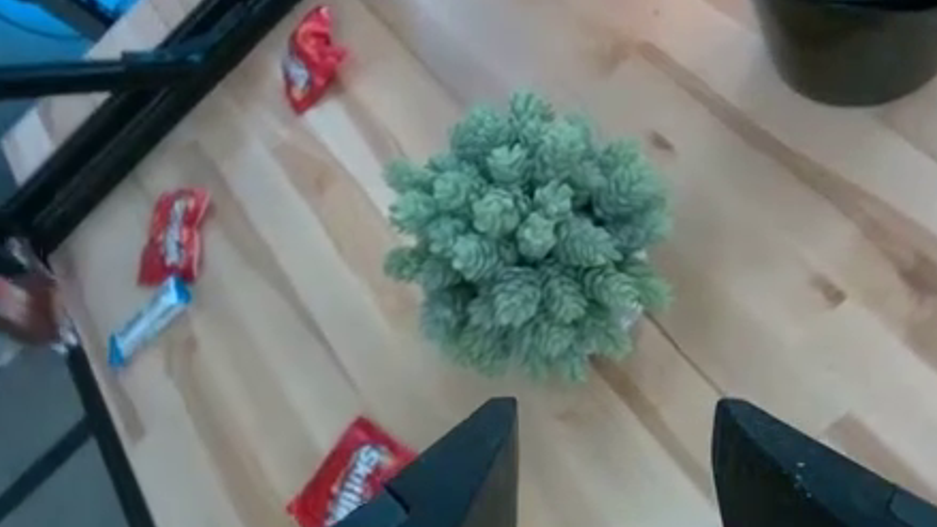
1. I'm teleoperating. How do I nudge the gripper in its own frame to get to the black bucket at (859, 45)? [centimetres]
13.1 centimetres right; 6.2 centimetres up; 27.0 centimetres forward
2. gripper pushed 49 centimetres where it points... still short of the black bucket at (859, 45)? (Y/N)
N
